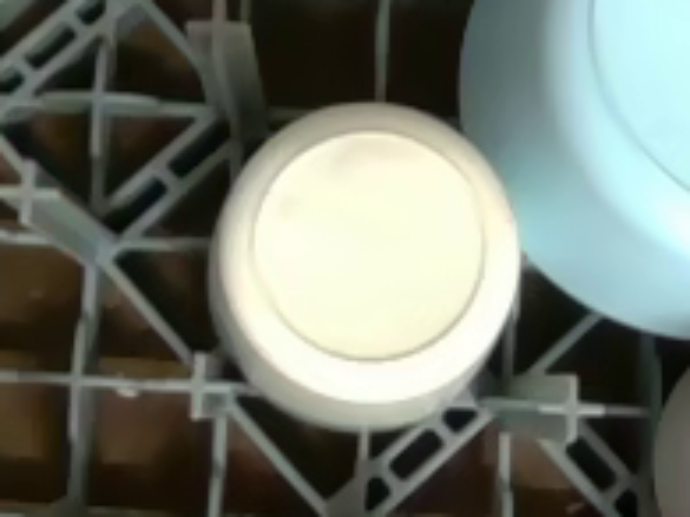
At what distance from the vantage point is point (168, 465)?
0.314 meters

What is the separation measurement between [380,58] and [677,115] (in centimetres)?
10.8

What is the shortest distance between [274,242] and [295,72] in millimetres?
116

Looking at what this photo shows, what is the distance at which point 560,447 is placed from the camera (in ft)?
1.014

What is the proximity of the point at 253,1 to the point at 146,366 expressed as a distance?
10.6 cm

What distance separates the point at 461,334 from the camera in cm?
22.2

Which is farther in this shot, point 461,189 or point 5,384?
point 5,384

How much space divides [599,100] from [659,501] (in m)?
0.118

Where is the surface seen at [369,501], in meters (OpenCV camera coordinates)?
(0.006, 0.065, 0.311)

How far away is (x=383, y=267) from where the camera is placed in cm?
22.0

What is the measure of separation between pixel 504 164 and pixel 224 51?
0.230ft

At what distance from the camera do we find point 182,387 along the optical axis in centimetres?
30.7

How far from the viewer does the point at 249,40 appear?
0.812 ft

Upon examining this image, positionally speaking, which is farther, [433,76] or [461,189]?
[433,76]

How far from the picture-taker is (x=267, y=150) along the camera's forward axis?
22.5 centimetres

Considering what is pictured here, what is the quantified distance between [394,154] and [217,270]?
0.138 ft

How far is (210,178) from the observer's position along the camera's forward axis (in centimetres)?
31.7

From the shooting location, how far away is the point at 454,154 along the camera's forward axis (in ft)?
0.733

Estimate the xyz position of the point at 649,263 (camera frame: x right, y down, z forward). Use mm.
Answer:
(65, 1, 249)

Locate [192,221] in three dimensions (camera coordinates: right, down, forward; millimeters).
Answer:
(-42, -10, 316)
